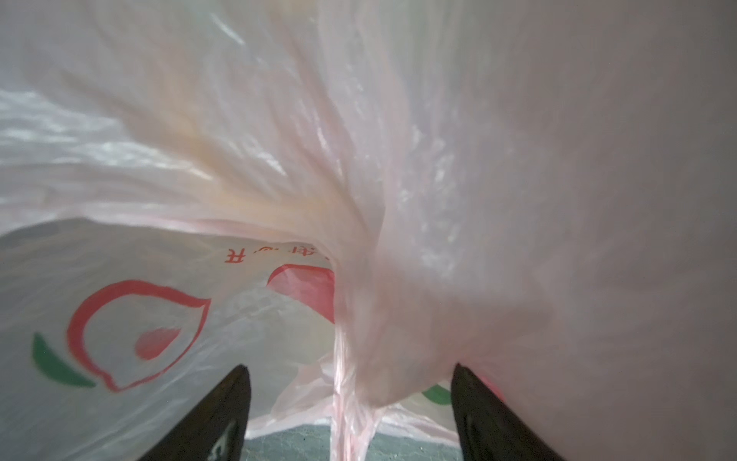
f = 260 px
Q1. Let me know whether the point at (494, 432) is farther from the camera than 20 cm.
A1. no

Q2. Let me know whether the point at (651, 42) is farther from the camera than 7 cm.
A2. yes

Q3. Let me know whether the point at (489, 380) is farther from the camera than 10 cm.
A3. yes

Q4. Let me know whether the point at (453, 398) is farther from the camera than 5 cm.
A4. yes

